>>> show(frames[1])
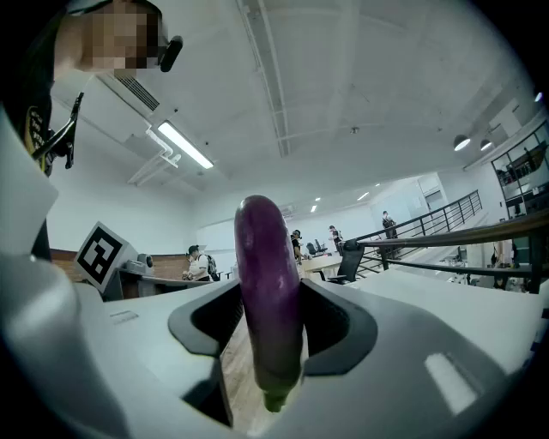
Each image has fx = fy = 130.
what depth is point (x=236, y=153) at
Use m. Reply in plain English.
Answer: Somewhere near 2.66 metres.
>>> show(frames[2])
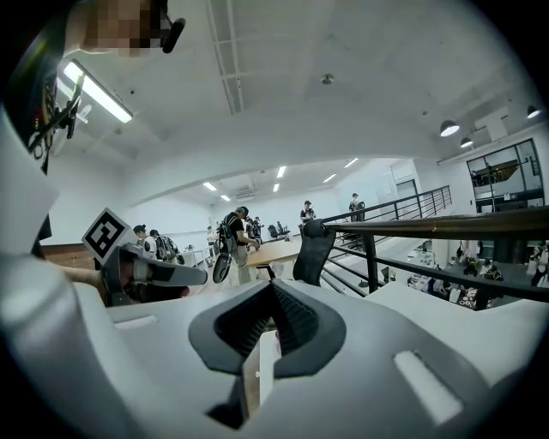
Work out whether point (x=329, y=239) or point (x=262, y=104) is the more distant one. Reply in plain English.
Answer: The farther one is point (x=262, y=104).
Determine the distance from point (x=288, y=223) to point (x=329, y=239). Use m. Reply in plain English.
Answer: Just about 4.83 metres.
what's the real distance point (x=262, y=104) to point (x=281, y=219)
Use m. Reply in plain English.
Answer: That's roughly 4.41 metres.
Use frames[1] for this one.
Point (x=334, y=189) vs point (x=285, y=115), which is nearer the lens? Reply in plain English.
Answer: I'd say point (x=285, y=115).
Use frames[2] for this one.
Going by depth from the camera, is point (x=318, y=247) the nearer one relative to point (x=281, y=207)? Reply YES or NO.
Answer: YES.
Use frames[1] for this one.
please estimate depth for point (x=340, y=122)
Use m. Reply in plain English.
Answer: Point (x=340, y=122) sits about 2.34 metres away.
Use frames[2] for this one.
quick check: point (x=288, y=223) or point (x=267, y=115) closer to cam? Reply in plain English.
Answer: It looks like point (x=267, y=115) is nearer.
